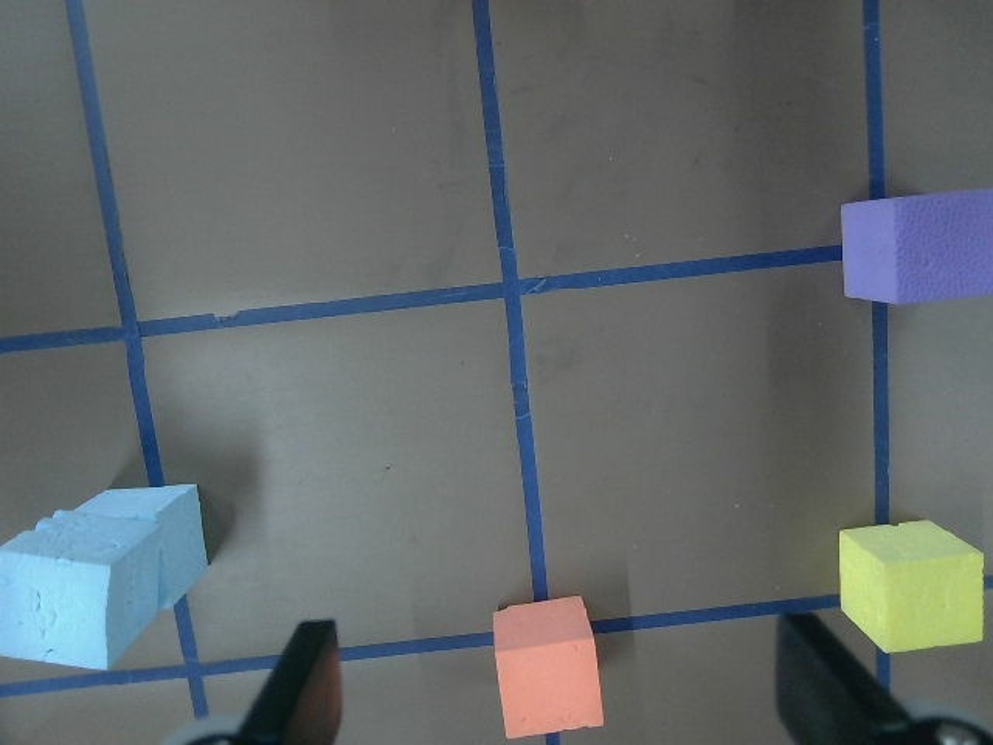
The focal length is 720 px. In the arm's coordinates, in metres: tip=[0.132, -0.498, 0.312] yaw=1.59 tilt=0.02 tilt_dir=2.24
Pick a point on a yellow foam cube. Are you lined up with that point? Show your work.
Yellow foam cube: at (908, 584)
Where the gripper would land: (511, 413)
Error right in the picture ≈ 0.235 m
Error up in the picture ≈ -0.103 m
Picture right, in the arm's axes = (cos(yaw), sin(yaw)) = (cos(1.59), sin(1.59)) = (-0.019, 1.000)
Picture up, in the arm's axes = (-sin(yaw), cos(yaw)) = (-1.000, -0.019)
Move = error right × picture right + error up × picture up = 0.235 × (-0.019, 1.000) + (-0.103) × (-1.000, -0.019) = (0.099, 0.237) m
Target = tip + move = (0.132, -0.498) + (0.099, 0.237) = (0.231, -0.261) m
Distance to move = √(0.099² + 0.237²) = 0.257 m
Lined up (within 0.02 m)? 0.257 ≥ 0.02, so no
